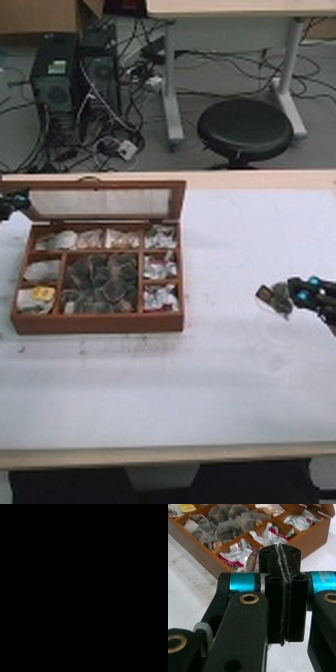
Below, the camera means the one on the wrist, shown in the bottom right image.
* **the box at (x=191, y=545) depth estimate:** 37.1 cm
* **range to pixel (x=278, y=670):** 25.5 cm
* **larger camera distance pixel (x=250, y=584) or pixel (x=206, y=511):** Pixel (x=206, y=511)
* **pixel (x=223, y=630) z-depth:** 6.4 cm
